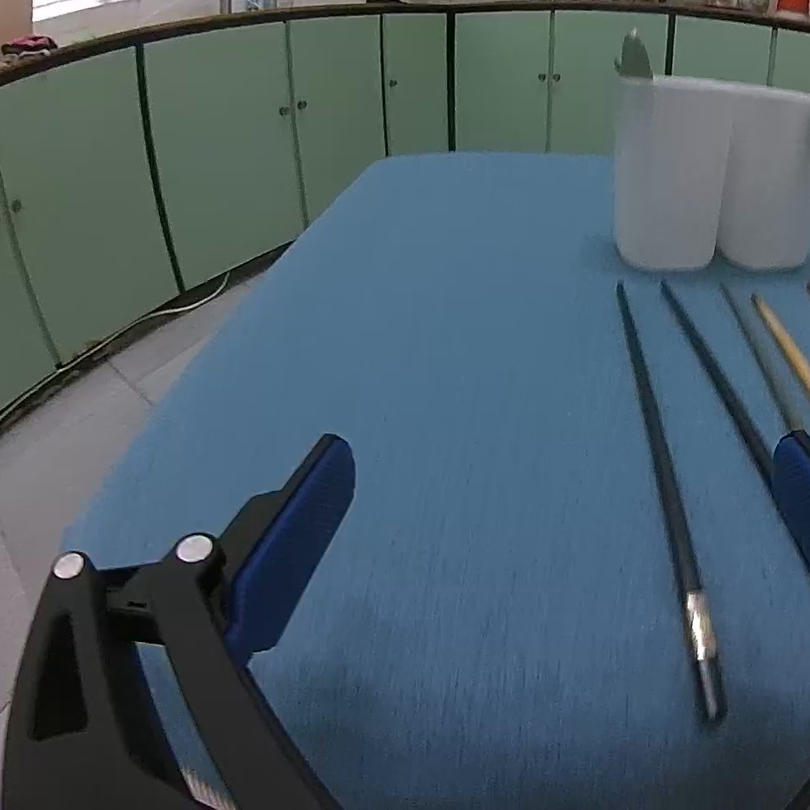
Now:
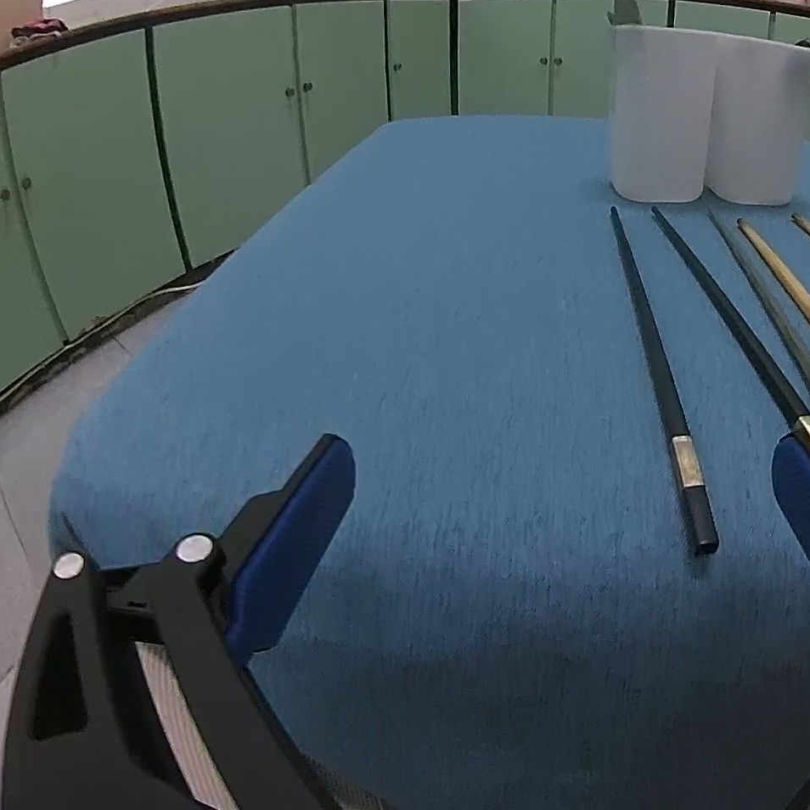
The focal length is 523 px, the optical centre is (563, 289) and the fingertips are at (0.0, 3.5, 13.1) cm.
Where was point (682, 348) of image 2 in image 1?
[694, 472]
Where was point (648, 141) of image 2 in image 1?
[656, 206]
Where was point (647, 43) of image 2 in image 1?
[658, 100]
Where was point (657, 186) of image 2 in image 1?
[666, 254]
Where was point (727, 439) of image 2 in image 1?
[741, 588]
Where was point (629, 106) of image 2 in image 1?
[637, 168]
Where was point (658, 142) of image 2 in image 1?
[667, 208]
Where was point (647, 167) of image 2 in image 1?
[656, 234]
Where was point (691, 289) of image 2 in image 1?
[704, 389]
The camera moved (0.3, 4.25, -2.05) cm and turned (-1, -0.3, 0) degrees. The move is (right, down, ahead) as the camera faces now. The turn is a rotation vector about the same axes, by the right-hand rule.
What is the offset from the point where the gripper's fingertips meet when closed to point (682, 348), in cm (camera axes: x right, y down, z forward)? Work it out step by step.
Match in image 1: (694, 472)
Lens distortion: too large to triangulate
Depth ≈ 20.6 cm
Right of the camera = (x − centre x) × depth / focal length = (682 − 563) × 20.6 / 523 = 4.7 cm
Down from the camera = (y − centre y) × depth / focal length = (348 − 289) × 20.6 / 523 = 2.3 cm
Offset = (right, down, depth) − fingertips = (4.7, 2.3, 20.6) − (0.0, 3.5, 13.1) = (4.7, -1.2, 7.5) cm
Between the fingers? no
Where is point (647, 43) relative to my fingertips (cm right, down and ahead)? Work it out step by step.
Match in image 1: (658, 100)
Lens distortion: too large to triangulate
Depth ≈ 30.3 cm
Right of the camera ≈ 5.3 cm
Down from the camera ≈ -15.6 cm
Offset = (right, down, depth) − fingertips = (5.3, -15.6, 30.3) − (0.0, 3.5, 13.1) = (5.3, -19.1, 17.2) cm
Between the fingers? no
